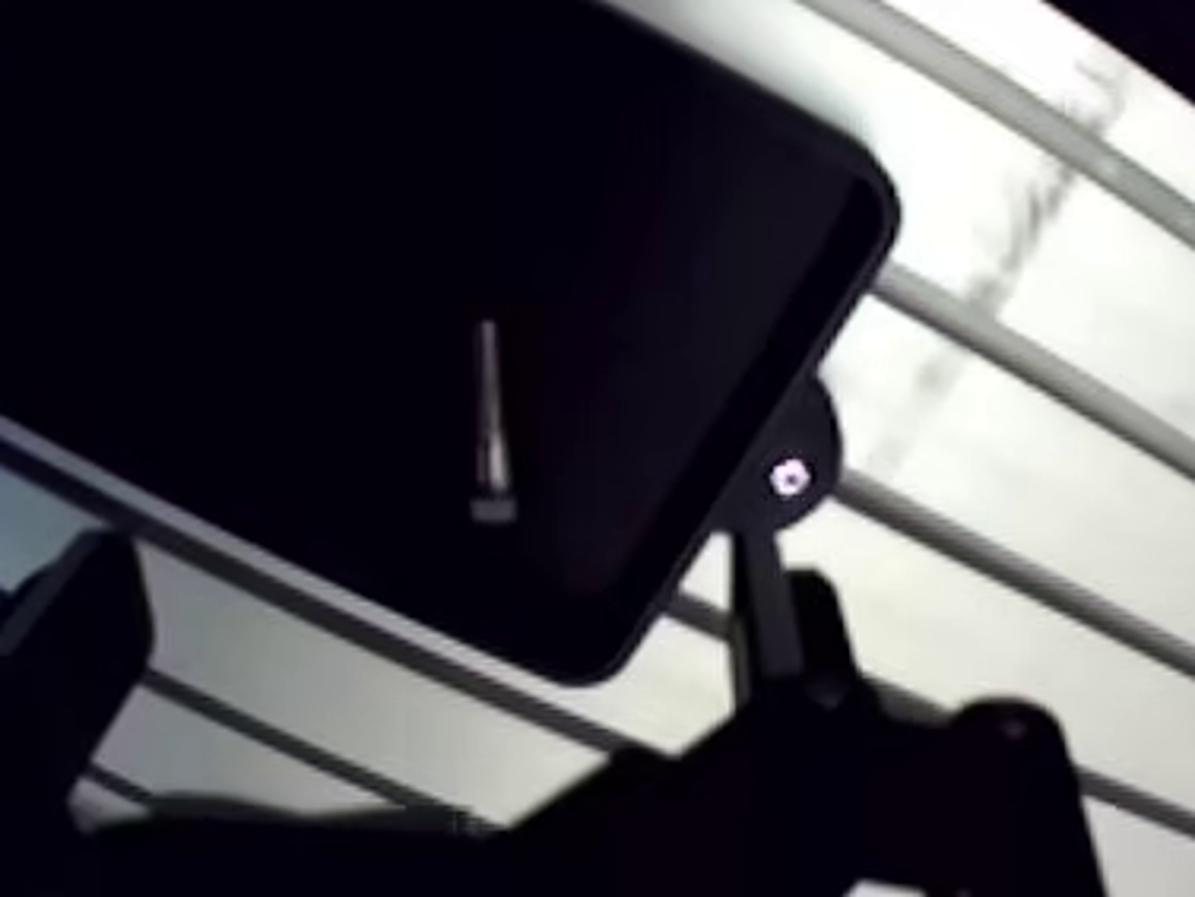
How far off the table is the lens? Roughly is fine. 265 mm
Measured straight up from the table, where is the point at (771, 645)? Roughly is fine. 152 mm
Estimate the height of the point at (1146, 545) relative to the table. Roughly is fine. 0 mm
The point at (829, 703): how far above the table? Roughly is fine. 168 mm
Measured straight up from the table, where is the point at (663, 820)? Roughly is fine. 188 mm
